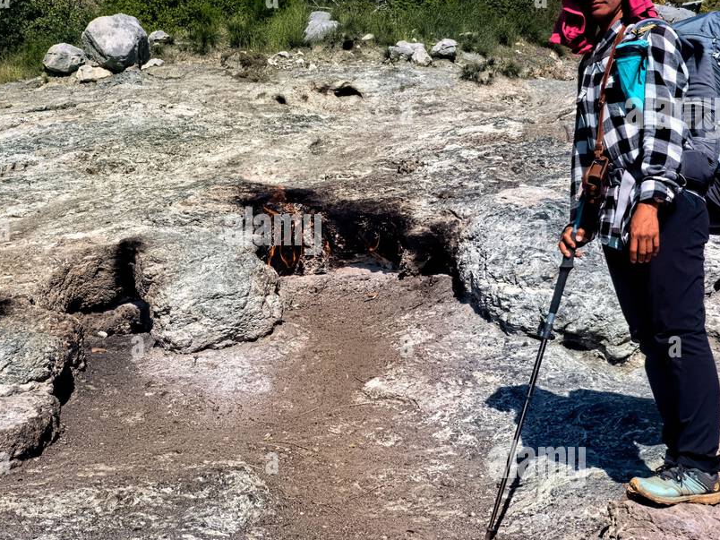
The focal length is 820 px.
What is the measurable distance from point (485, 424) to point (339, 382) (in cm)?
110

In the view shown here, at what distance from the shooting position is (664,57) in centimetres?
288

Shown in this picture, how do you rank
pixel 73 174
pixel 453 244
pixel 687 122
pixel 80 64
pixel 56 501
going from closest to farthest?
pixel 687 122 < pixel 56 501 < pixel 453 244 < pixel 73 174 < pixel 80 64

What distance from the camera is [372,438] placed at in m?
4.49

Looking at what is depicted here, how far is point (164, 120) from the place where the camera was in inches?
333

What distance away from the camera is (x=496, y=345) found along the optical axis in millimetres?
5242

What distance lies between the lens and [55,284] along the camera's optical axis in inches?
224

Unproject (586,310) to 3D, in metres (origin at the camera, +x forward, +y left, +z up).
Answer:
(4.99, -1.31, -0.24)

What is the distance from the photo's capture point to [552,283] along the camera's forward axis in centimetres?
533

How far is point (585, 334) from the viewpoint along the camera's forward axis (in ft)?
16.3

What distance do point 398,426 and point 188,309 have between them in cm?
183

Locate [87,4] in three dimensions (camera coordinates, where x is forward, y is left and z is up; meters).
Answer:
(15.87, 5.39, 5.27)

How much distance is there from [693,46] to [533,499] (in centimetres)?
190

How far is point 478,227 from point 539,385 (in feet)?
5.02

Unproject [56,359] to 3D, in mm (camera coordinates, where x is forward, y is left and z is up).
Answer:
(5099, 1936, -574)

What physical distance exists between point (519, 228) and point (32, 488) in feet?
11.4

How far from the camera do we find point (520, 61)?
13.0 m

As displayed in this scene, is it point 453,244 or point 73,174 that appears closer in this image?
point 453,244

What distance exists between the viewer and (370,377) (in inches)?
204

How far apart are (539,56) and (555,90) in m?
3.88

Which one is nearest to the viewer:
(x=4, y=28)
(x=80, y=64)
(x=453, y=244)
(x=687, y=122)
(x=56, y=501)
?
(x=687, y=122)

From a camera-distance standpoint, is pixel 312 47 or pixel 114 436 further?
pixel 312 47

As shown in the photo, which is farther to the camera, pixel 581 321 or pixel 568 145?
pixel 568 145
